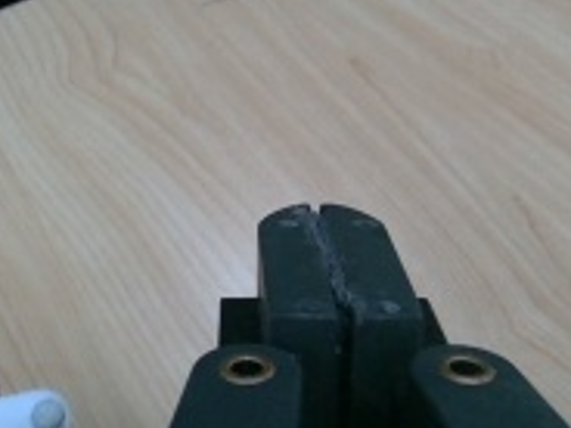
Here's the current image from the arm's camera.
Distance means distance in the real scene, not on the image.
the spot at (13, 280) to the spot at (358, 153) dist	16 centimetres
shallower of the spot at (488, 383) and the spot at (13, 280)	the spot at (488, 383)
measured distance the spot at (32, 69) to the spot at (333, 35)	17 centimetres
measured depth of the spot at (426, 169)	31 centimetres
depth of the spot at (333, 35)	37 centimetres
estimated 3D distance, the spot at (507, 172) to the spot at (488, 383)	25 centimetres
